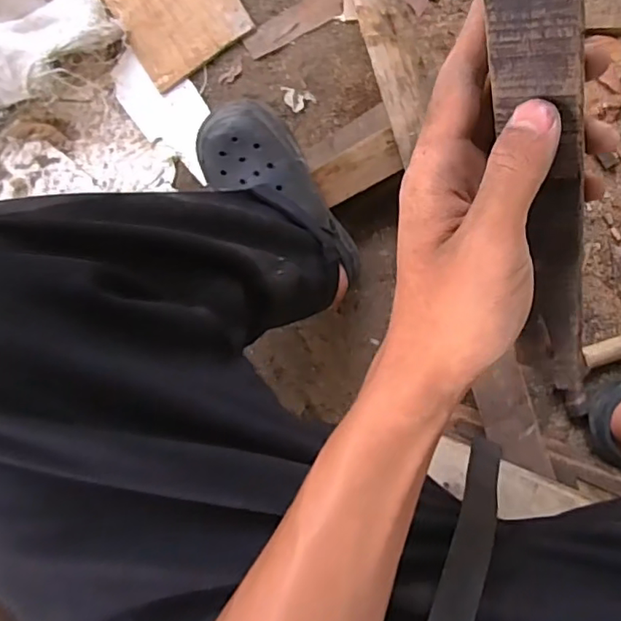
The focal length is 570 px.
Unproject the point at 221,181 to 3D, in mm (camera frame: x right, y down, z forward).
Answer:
(-96, -159, 677)

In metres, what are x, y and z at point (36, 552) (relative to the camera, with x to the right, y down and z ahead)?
(-0.129, 0.113, 0.339)

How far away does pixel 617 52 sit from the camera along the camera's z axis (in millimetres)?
647

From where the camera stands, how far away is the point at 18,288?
311 millimetres

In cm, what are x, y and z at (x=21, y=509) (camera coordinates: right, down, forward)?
(-13.4, 9.0, 33.0)

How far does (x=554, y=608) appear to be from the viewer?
0.337 metres

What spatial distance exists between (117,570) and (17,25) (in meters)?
0.760

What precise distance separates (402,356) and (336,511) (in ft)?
0.253

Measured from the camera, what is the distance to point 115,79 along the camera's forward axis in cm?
86.3

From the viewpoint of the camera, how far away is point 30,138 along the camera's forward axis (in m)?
0.919

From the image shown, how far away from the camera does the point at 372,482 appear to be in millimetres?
255

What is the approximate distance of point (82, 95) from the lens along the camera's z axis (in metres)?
0.864

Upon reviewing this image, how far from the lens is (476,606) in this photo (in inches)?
13.33

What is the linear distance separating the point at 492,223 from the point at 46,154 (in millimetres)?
894

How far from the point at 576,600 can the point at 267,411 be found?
0.686 feet

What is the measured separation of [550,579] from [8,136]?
94.9 cm

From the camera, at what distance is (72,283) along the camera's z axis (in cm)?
32.5
